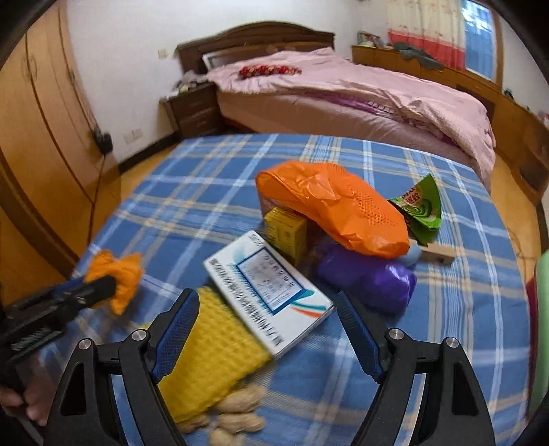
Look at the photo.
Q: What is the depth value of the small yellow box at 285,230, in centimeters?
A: approximately 13.9 cm
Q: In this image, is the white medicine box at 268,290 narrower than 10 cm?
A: yes
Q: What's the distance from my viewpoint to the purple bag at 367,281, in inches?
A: approximately 4.9 in
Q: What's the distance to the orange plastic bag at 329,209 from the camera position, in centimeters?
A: approximately 12.2 cm
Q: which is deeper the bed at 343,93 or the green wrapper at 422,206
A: the bed
